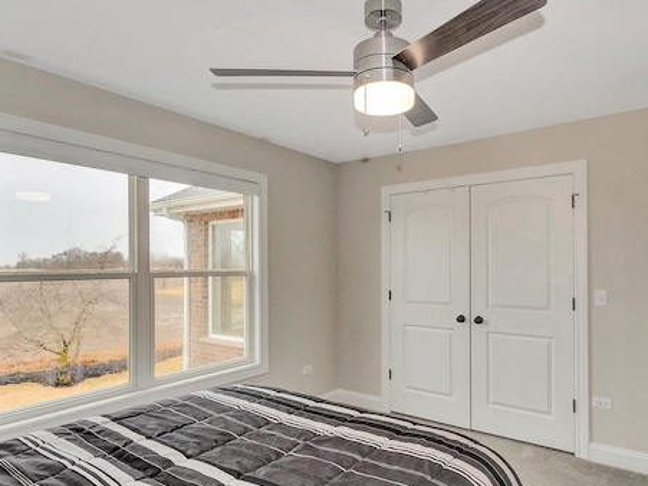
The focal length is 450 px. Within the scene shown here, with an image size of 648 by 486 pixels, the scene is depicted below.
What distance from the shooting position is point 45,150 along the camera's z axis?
8.63 ft

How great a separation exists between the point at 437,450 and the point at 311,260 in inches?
115

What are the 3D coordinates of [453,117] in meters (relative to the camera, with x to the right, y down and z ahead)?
(0.94, -0.91, 3.18)

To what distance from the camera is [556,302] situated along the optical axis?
3.31 m

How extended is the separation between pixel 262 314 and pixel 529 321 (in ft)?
7.10

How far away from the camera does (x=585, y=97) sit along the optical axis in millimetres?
2762

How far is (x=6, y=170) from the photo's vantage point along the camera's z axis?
2541 millimetres

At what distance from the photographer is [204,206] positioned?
3.59m

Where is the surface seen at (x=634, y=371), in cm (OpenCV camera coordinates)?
(212, 88, 297)

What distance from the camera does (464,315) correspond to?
12.5ft

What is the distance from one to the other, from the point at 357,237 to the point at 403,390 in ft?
4.96

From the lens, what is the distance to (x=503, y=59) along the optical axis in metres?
2.28

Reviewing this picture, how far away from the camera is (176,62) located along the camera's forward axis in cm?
246

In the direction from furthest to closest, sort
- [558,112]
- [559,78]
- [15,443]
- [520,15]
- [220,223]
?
[220,223]
[558,112]
[559,78]
[15,443]
[520,15]

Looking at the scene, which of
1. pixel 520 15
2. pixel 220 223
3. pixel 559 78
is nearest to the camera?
pixel 520 15

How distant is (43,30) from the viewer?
217 centimetres

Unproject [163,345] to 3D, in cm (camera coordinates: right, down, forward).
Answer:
(-110, 71, 328)

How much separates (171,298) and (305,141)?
5.50 feet

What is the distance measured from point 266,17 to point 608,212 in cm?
267

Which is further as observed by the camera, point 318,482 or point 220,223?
point 220,223

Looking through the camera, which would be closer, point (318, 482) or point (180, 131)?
point (318, 482)

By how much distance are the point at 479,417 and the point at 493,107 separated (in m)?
2.49
